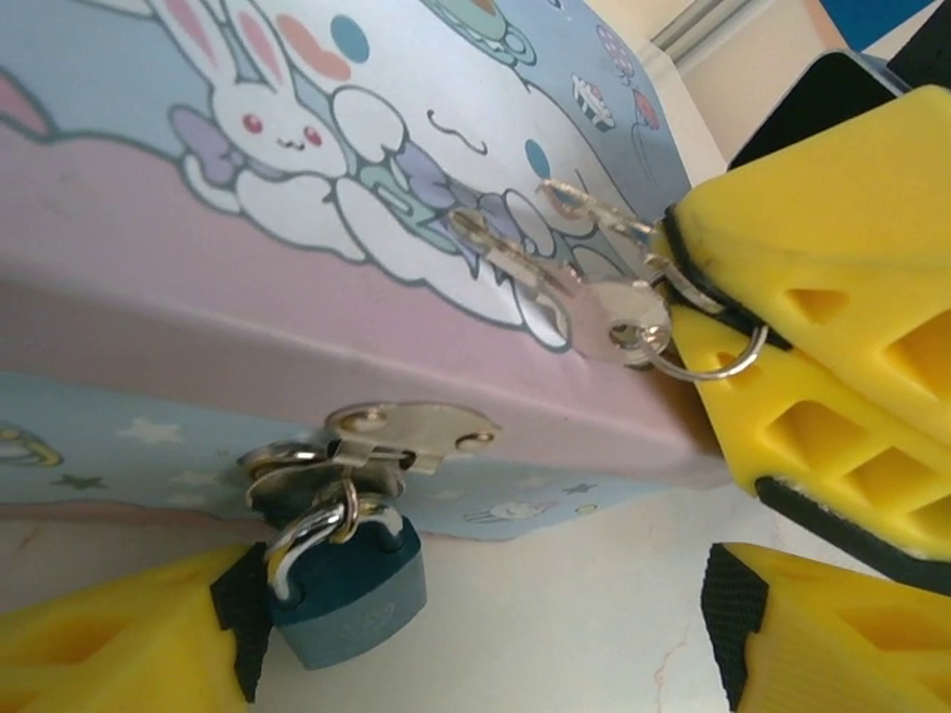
What is the lateral distance, with direction, from the gripper tips to the padlock at (x=342, y=594)? Roughly is fine.
22 mm to the left
